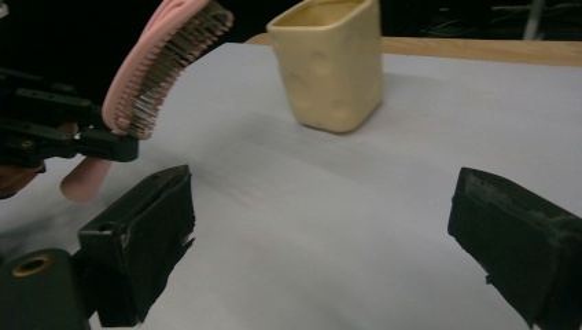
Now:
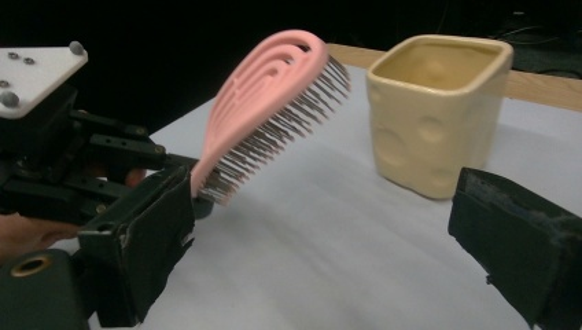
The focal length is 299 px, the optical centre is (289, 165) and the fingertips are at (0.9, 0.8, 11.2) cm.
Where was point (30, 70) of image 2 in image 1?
out of view
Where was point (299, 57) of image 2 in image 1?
out of view
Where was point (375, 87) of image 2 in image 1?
[274, 36]
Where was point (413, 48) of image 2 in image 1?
[310, 8]
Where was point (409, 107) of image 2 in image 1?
[301, 47]
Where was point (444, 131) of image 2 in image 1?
[329, 63]
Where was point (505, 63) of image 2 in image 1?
[372, 6]
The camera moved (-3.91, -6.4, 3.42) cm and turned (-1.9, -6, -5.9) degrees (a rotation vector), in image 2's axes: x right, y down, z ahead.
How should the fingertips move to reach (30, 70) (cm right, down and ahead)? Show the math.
Same point in image 1: out of view, so can't triangulate
Estimated depth ≈ 15.4 cm
Right of the camera ≈ -13.5 cm
Down from the camera ≈ -4.9 cm
Offset = (right, down, depth) − fingertips = (-13.5, -4.9, 15.4) − (0.9, 0.8, 11.2) = (-14.4, -5.7, 4.2) cm
Would the fingertips close on that exact spot? no
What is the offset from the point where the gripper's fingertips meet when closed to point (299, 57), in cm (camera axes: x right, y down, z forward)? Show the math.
Same point in image 1: out of view, so can't triangulate
Estimated depth ≈ 13.1 cm
Right of the camera = (x − centre x) × depth ÷ focal length = (299 − 289) × 13.1 ÷ 299 = 0.4 cm
Down from the camera = (y − centre y) × depth ÷ focal length = (57 − 165) × 13.1 ÷ 299 = -4.7 cm
Offset = (right, down, depth) − fingertips = (0.4, -4.7, 13.1) − (0.9, 0.8, 11.2) = (-0.5, -5.5, 1.9) cm
Would the fingertips close on that exact spot? no
